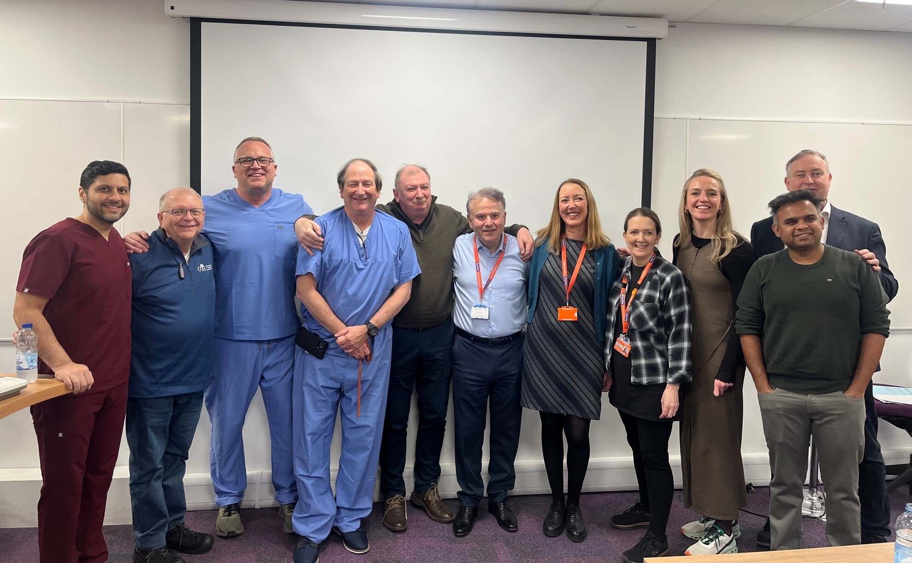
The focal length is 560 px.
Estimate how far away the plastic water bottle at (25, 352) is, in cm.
193.9
